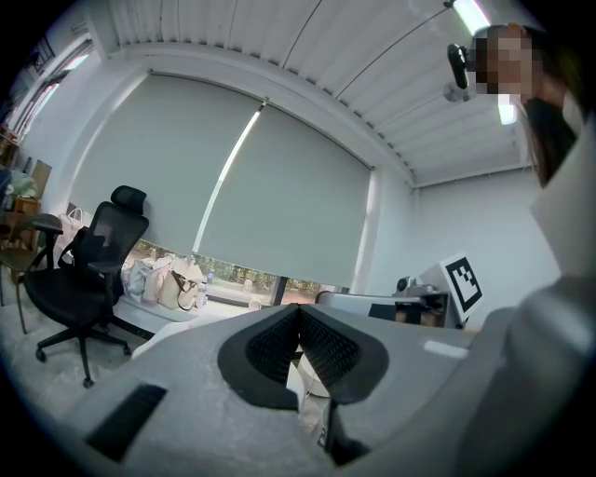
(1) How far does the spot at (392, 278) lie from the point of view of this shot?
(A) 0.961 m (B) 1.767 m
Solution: (B)
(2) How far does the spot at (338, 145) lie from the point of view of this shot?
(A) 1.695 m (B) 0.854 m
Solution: (A)
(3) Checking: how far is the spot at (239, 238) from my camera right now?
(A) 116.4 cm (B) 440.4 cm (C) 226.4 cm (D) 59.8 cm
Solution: (A)
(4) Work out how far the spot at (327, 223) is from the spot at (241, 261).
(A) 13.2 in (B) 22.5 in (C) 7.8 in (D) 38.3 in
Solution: (D)
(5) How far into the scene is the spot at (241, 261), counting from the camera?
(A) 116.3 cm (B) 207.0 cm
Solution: (A)
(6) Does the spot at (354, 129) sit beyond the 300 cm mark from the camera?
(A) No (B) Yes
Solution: (A)
